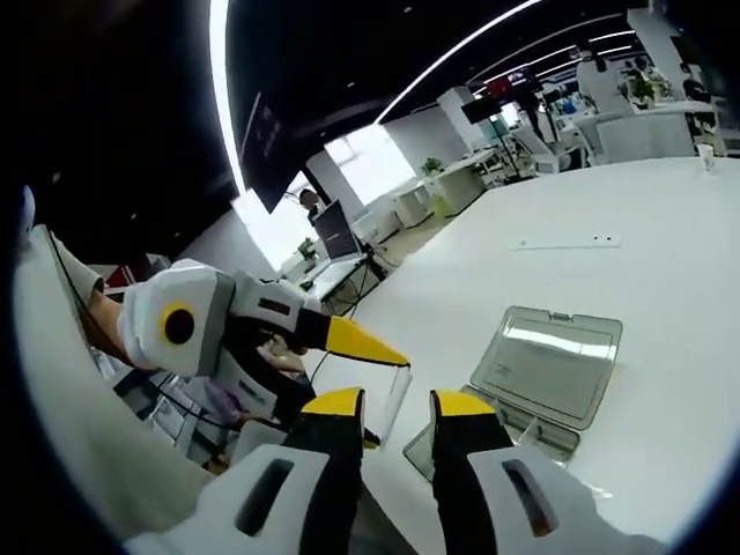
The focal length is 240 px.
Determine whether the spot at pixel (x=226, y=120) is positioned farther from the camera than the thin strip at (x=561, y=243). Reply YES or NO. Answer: YES
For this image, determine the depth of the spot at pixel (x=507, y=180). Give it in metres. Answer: approximately 3.482m
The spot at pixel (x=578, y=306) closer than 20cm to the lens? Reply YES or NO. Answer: NO
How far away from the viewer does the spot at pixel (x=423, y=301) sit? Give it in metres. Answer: approximately 0.620m
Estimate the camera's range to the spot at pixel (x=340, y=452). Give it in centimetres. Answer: approximately 6.0cm
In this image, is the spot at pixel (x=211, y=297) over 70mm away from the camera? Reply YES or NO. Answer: YES
